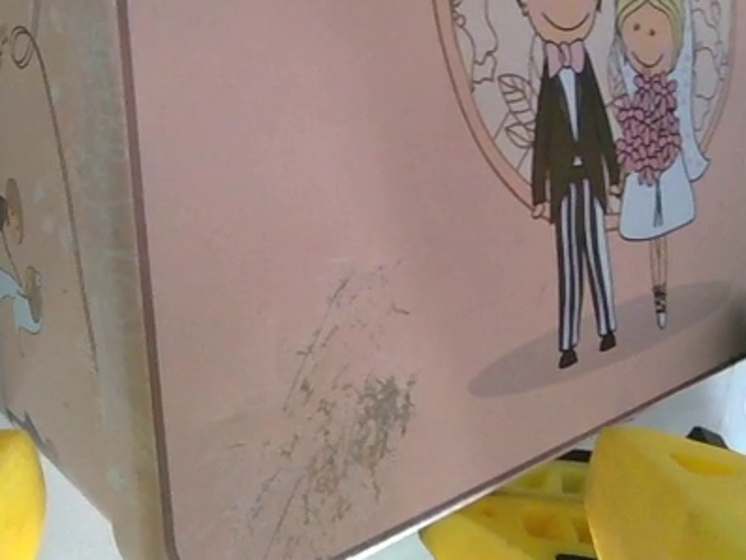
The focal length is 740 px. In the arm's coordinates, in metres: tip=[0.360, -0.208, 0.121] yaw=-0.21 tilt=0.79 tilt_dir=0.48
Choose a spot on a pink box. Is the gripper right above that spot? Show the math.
Pink box: pixel (320, 117)
Spot straight below the gripper: (238, 435)
Error right in the image ≈ 0.015 m
Error up in the image ≈ 0.047 m
Image right, in the arm's axes = (cos(yaw), sin(yaw)) = (cos(-0.21), sin(-0.21)) = (0.978, -0.208)
Image up, in the arm's axes = (-sin(yaw), cos(yaw)) = (0.208, 0.978)
Move = error right × image right + error up × image up = 0.015 × (0.978, -0.208) + 0.047 × (0.208, 0.978) = (0.024, 0.043) m
Target = tip + move = (0.360, -0.208) + (0.024, 0.043) = (0.384, -0.165) m
Distance to move = √(0.024² + 0.043²) = 0.049 m
Lined up (within 0.02 m)? 0.049 ≥ 0.02, so no
